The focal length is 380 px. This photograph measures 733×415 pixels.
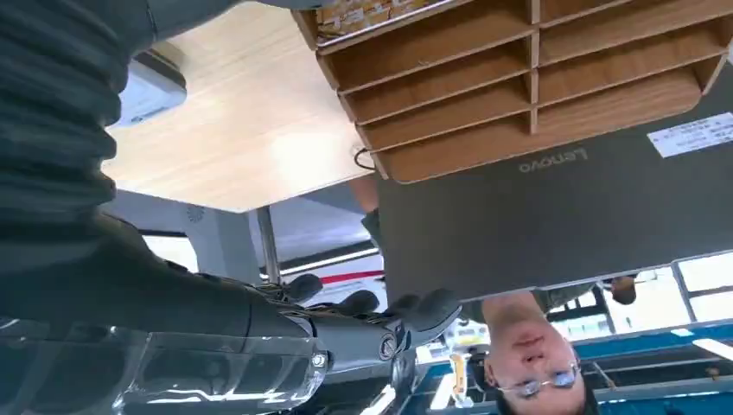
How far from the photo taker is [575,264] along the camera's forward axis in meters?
0.306

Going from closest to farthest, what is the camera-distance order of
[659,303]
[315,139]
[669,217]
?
[669,217] → [315,139] → [659,303]

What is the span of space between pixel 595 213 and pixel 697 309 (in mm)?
5625

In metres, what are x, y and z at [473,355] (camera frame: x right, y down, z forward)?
(0.575, 0.789, 2.022)

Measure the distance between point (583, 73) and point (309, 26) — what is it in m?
0.158

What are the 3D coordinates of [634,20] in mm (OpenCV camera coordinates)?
(136, -97, 188)

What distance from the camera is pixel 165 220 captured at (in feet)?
10.496

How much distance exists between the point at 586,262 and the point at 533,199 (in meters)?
0.069

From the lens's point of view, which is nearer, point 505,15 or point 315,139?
point 505,15

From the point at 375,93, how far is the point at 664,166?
274 millimetres

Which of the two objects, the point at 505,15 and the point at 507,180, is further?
the point at 507,180

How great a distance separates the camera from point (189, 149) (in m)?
0.444

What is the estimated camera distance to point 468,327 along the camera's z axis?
1.986 m

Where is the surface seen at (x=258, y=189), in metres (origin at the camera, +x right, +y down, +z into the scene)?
(-0.188, -0.036, 0.644)

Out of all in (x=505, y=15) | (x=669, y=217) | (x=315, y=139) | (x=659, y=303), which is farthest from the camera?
(x=659, y=303)

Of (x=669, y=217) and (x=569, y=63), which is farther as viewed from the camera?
(x=669, y=217)

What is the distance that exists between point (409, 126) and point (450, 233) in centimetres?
14.6

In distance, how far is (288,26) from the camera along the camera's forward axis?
0.938 ft

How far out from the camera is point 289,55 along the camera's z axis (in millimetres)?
320

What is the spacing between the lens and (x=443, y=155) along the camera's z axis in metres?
0.252

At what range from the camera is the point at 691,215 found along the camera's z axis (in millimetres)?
299

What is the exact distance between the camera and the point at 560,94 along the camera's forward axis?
0.706 ft

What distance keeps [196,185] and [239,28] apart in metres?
0.339
